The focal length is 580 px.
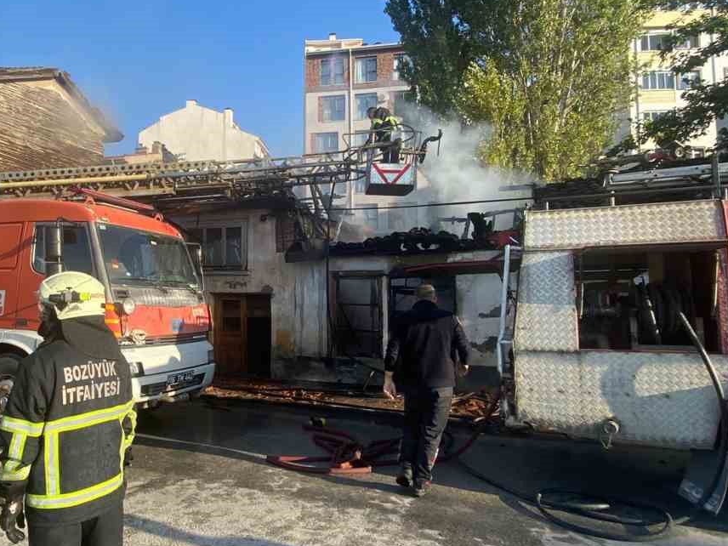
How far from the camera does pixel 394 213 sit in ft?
62.0

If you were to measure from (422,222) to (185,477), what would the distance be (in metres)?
14.2

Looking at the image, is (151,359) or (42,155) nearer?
(151,359)

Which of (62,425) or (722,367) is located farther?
(722,367)

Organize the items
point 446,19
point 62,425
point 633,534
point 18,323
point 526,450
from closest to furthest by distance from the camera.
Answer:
point 62,425 → point 633,534 → point 18,323 → point 526,450 → point 446,19

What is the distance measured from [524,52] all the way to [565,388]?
11.6 m

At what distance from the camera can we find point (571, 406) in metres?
5.46

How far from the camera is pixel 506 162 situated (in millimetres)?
14616

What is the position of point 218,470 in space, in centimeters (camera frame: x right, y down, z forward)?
(-151, 202, 579)

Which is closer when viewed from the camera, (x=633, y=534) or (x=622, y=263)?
(x=633, y=534)

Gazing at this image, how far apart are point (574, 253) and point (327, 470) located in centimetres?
306

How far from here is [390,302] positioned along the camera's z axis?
13.2 meters

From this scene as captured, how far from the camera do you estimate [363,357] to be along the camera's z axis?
13.2m

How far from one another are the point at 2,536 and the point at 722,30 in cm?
1266

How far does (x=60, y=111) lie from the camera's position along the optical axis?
18.2m

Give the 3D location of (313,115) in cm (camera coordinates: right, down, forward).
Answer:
(-420, -1199, 4440)

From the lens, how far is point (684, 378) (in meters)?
5.29

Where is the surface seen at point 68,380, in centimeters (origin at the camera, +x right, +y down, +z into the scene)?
(-129, 47, 236)

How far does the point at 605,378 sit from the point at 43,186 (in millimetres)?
8094

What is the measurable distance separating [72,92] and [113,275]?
16012 mm

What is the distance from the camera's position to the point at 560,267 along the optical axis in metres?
5.59

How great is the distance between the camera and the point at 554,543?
454cm

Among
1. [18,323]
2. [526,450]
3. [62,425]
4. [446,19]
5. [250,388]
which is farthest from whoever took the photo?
[446,19]
